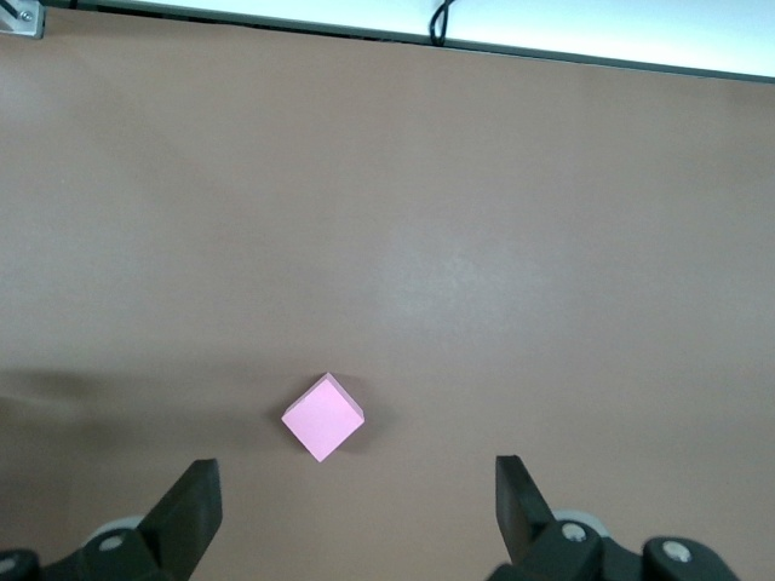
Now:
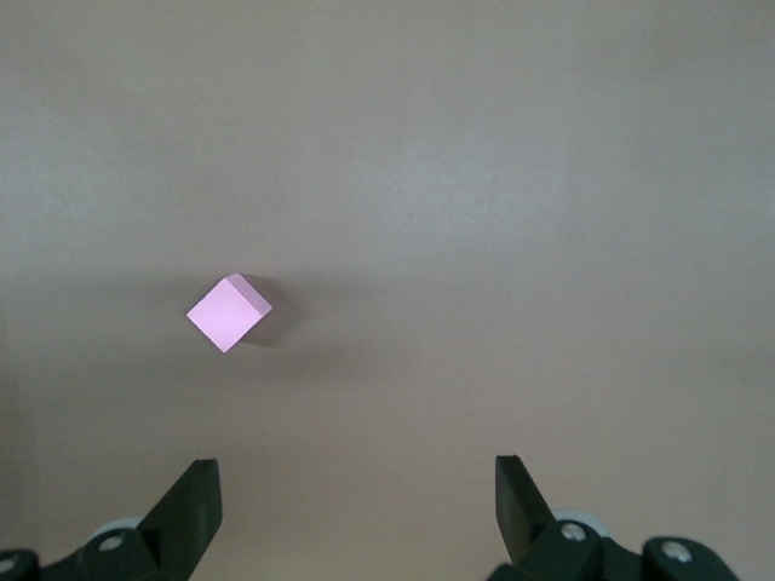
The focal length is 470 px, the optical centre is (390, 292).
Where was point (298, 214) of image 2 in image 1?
[394, 312]
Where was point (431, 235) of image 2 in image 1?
[528, 336]
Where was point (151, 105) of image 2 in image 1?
[251, 199]
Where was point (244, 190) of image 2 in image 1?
[339, 286]
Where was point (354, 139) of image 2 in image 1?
[453, 239]
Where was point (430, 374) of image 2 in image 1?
hidden
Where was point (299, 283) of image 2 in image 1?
[391, 384]
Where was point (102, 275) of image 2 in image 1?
[179, 371]
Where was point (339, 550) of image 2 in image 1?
out of view
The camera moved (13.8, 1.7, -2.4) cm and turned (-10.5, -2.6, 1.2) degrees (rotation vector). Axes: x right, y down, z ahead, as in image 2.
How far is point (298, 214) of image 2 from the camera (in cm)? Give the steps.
Same point in image 1: (394, 312)
Lens distortion: small
Without the rotation = (394, 312) rotated by (10.5, 2.6, -1.2) degrees = (415, 225)
Parallax in x = 415 - 298 = 117 px
Pixels from centre = 415 - 390 = 25 px
Depth = (focal length · move right - pixels from centre · move ahead) / parallax = (470 · 13.8 - 25 · (-2.4)) / 117 = (6486 - (-60)) / 117 = 6546 / 117 = 55.9 cm
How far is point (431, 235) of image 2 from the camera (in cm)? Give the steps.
Same point in image 1: (528, 336)
Lens distortion: small
Without the rotation = (528, 336) rotated by (10.5, 2.6, -1.2) degrees = (552, 246)
Parallax in x = 552 - 431 = 121 px
Pixels from centre = 552 - 390 = 162 px
Depth = (focal length · move right - pixels from centre · move ahead) / parallax = (470 · 13.8 - 162 · (-2.4)) / 121 = (6486 - (-388.8)) / 121 = 6874.8 / 121 = 56.8 cm
